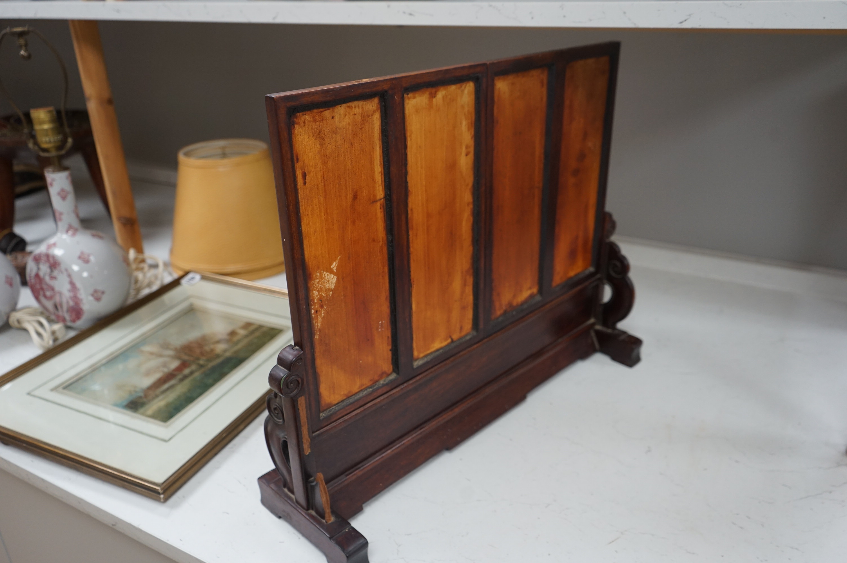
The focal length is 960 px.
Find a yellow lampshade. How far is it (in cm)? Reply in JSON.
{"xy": [226, 210], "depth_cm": 141.5}
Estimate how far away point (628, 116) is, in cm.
147.4
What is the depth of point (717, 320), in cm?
132.5
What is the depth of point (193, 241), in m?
1.44
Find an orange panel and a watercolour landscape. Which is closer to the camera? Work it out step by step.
Orange panel: pixel (345, 243), depth ≈ 93.8 cm
Watercolour landscape: pixel (172, 364), depth ≈ 124.7 cm
Compare the depths: 93.8 < 124.7
Closer: orange panel
